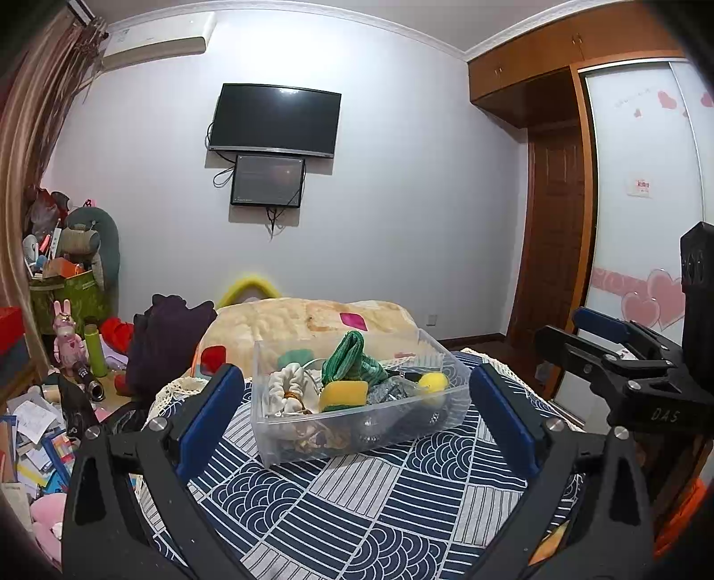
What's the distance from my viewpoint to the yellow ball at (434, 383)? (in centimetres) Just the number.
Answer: 30.5
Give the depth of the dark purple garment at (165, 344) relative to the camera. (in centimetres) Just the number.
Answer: 60.1
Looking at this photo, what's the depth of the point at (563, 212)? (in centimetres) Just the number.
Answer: 167.2
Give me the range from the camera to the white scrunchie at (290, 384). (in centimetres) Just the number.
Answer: 28.1
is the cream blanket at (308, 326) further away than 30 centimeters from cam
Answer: yes
